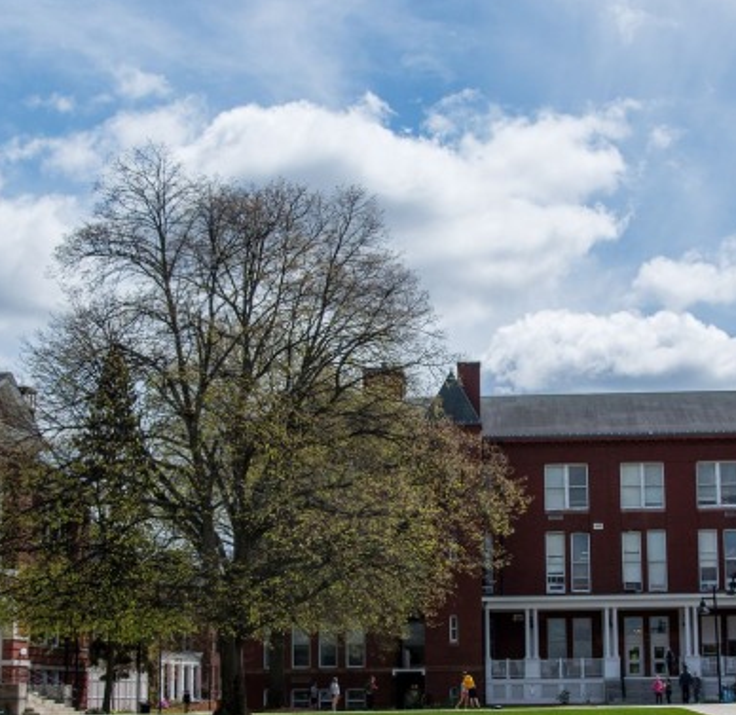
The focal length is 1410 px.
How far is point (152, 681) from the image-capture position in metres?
75.1

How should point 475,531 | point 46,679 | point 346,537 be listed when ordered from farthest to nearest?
point 46,679 → point 475,531 → point 346,537

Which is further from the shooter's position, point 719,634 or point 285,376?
point 719,634

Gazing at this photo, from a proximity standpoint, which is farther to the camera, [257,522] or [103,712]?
[103,712]

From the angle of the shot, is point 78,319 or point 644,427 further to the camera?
point 644,427

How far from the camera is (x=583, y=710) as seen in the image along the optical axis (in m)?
50.9

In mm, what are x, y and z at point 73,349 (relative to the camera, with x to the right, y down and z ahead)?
(-7228, -164, 35043)

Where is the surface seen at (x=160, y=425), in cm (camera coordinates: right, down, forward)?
(-523, 174, 3572)

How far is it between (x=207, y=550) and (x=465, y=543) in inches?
1096

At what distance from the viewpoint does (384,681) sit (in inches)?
2810

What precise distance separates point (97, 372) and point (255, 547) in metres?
5.79

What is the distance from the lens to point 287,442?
110 feet

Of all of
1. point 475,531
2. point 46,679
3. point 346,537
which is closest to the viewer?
point 346,537

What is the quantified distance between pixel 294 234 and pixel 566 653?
4218cm

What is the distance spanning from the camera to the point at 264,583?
1314 inches

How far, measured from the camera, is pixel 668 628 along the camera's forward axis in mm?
73208

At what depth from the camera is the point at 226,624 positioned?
33759 mm

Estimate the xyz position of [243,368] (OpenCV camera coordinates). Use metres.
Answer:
(-3.20, 0.31, 36.56)

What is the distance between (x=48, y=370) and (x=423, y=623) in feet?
130

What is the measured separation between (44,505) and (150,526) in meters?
3.01

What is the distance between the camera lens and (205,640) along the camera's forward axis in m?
67.3

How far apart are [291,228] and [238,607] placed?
414 inches

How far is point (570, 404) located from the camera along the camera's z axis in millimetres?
78341
